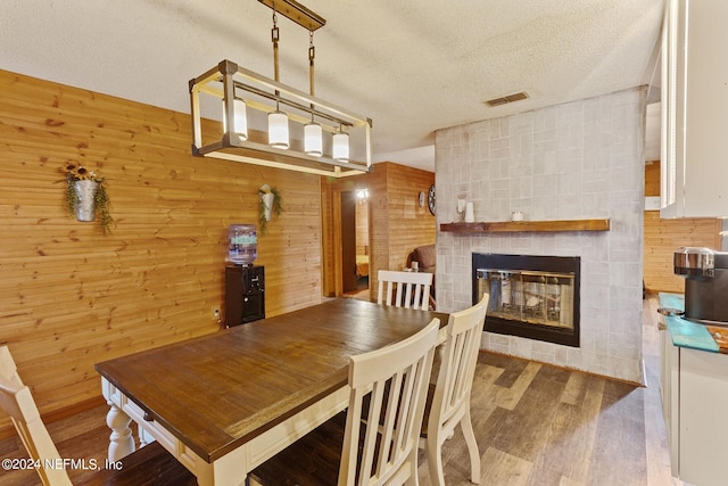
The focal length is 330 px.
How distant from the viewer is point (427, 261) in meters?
6.27

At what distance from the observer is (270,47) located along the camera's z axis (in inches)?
82.7

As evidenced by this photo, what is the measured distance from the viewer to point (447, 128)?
3791 mm

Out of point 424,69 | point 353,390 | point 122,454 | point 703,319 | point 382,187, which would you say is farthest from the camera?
point 382,187

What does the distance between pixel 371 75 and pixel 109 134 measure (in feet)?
7.23

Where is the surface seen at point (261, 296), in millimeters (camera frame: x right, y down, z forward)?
(-1055, 548, 3398)

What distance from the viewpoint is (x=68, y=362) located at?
254 cm

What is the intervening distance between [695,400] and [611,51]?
6.84ft

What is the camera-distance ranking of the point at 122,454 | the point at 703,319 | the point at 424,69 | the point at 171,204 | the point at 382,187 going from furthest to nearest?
the point at 382,187 > the point at 171,204 > the point at 424,69 > the point at 703,319 > the point at 122,454

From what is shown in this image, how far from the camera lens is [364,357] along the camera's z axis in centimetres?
90

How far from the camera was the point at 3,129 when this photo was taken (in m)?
2.27

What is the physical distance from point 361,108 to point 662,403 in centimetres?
334

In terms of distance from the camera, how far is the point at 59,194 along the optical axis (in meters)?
2.50

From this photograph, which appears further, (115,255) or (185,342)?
(115,255)

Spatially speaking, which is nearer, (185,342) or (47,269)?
(185,342)

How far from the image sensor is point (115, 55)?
2139 mm

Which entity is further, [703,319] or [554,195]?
[554,195]

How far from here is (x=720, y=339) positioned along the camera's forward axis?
157cm

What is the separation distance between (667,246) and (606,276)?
5.02 metres

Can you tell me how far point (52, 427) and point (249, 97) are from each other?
291 cm

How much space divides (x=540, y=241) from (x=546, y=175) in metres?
0.64

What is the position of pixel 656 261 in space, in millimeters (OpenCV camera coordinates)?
(5685, 353, 6438)

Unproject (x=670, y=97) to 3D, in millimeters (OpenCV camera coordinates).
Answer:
(1618, -769, 1751)
